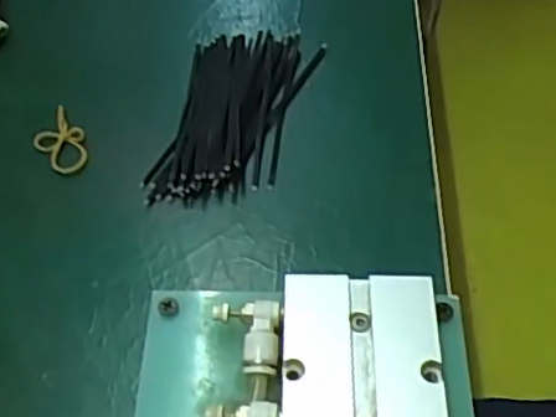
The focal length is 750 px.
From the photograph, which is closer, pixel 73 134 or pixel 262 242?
pixel 262 242

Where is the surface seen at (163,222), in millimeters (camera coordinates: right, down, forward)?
(-51, 6, 333)

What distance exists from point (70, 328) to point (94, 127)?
10.5 cm

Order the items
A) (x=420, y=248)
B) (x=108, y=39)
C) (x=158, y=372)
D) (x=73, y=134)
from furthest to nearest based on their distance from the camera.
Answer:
(x=108, y=39)
(x=73, y=134)
(x=420, y=248)
(x=158, y=372)

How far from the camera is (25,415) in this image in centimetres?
28.7

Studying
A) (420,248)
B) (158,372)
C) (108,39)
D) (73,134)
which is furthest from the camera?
(108,39)

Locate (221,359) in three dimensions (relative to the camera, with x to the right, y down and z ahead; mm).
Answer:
(-21, 56, 279)

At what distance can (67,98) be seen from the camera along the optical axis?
37.5 cm

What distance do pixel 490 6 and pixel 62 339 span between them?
4.489 feet

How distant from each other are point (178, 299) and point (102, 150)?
101mm

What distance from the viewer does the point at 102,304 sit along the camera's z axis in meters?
0.31

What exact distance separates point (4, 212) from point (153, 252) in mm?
74

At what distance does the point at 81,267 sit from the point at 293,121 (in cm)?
12.2

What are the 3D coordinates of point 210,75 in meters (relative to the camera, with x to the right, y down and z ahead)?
(-0.034, -0.068, 0.383)

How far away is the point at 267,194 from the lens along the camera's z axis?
0.34m

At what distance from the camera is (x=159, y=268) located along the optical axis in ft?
1.05

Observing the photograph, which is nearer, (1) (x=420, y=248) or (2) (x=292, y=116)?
(1) (x=420, y=248)

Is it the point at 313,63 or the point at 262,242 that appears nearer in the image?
the point at 262,242

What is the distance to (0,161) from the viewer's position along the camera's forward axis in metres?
0.36

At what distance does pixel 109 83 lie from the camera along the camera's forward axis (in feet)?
1.24

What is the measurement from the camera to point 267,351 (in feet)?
0.88

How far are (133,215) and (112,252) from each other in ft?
0.07

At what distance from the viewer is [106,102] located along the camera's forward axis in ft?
1.23
